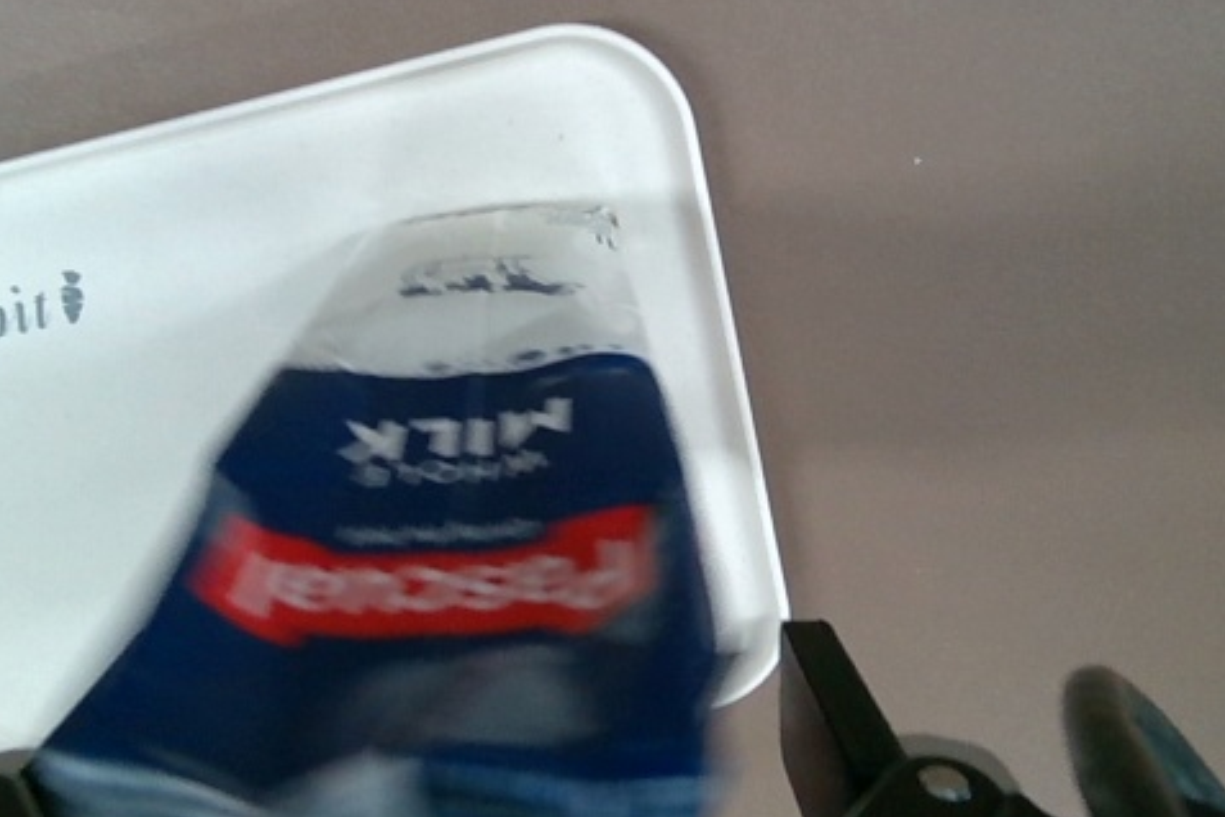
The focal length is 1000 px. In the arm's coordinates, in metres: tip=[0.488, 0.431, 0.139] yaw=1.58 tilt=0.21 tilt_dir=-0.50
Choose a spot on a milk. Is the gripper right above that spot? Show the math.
Milk: pixel (458, 584)
Spot straight below the gripper: (559, 347)
Offset right in the picture ~ -0.001 m
Offset up in the picture ~ 0.023 m (measured parallel to the ground, though from here the point appears below the landing spot)
Picture right, in the arm's axes = (cos(yaw), sin(yaw)) = (cos(1.58), sin(1.58)) = (-0.009, 1.000)
Picture up, in the arm's axes = (-sin(yaw), cos(yaw)) = (-1.000, -0.009)
Move = offset right * picture right + offset up * picture up = -0.001 * (-0.009, 1.000) + 0.023 * (-1.000, -0.009) = (-0.023, -0.001) m
Goal = tip + move = (0.488, 0.431) + (-0.023, -0.001) = (0.465, 0.430) m
Distance to move = sqrt((-0.023)**2 + (-0.001)**2) = 0.023 m
Lined up (within 0.02 m)? 0.023 >= 0.02, so no
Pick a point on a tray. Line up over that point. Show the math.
Tray: pixel (34, 430)
Spot straight below the gripper: (559, 347)
Offset right in the picture ~ -0.161 m
Offset up in the picture ~ -0.029 m
Picture right, in the arm's axes = (cos(yaw), sin(yaw)) = (cos(1.58), sin(1.58)) = (-0.009, 1.000)
Picture up, in the arm's axes = (-sin(yaw), cos(yaw)) = (-1.000, -0.009)
Move = offset right * picture right + offset up * picture up = -0.161 * (-0.009, 1.000) + (-0.029) * (-1.000, -0.009) = (0.030, -0.161) m
Goal = tip + move = (0.488, 0.431) + (0.030, -0.161) = (0.518, 0.270) m
Distance to move = sqrt(0.030**2 + (-0.161)**2) = 0.164 m
Lined up before moving (within 0.02 m)? 0.164 >= 0.02, so no
